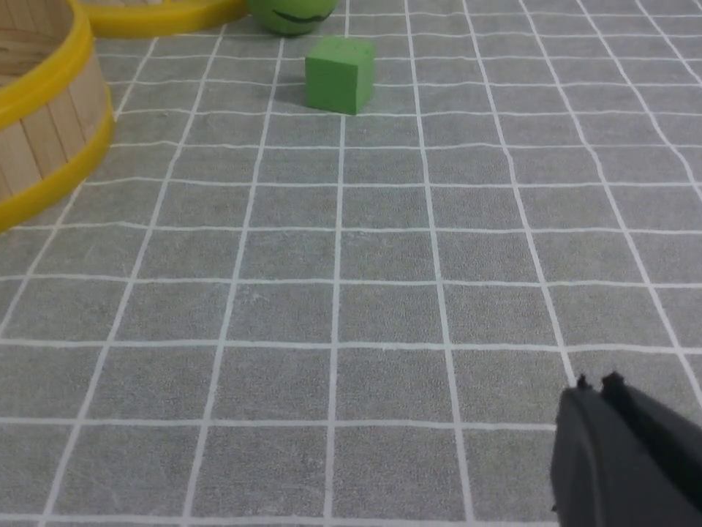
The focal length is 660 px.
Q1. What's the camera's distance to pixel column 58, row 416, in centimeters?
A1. About 25.8cm from the camera.

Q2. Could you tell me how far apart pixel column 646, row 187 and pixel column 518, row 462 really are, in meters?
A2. Roughly 0.203m.

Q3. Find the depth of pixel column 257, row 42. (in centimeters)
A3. Roughly 51.5cm from the viewpoint.

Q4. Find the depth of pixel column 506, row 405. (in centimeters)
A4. Approximately 26.3cm.

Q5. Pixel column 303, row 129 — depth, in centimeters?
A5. Depth: 42.1cm.

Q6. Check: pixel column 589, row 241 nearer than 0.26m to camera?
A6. nope

